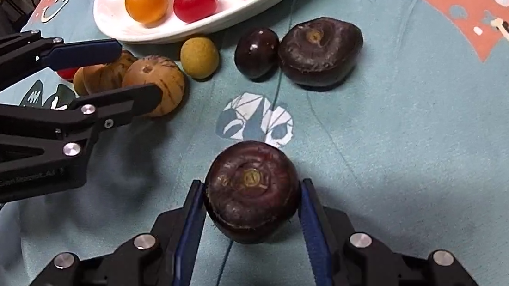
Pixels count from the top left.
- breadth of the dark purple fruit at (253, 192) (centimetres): 3.9
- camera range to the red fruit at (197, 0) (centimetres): 18.3
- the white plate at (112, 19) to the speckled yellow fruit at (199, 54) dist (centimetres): 12.7
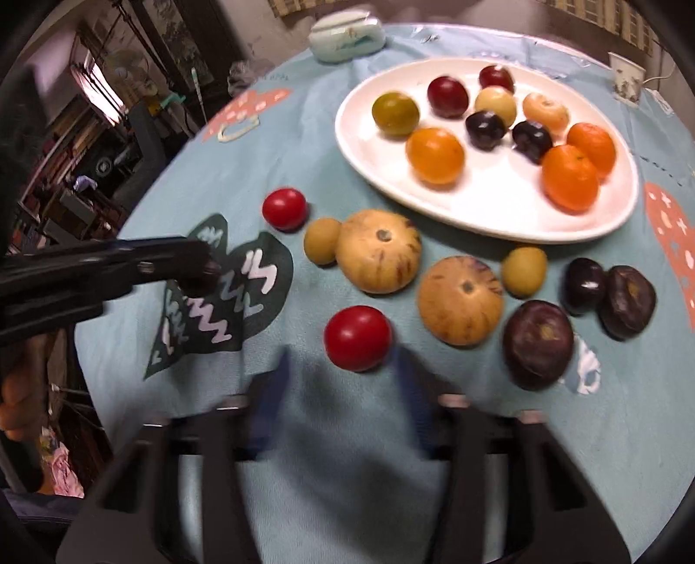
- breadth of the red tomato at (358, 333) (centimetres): 3.1
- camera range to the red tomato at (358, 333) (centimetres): 11.5
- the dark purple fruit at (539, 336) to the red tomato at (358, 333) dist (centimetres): 8.4
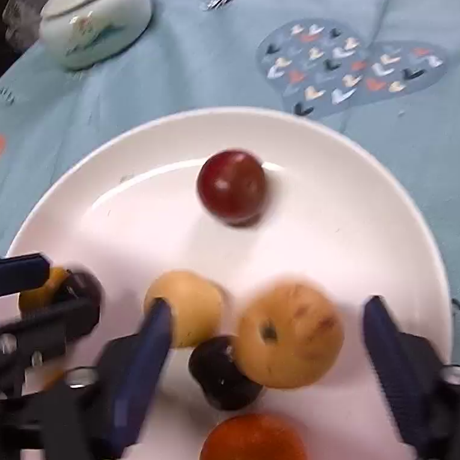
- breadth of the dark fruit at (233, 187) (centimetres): 3.7
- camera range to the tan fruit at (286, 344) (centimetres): 12.8
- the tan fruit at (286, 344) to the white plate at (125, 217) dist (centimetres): 14.9
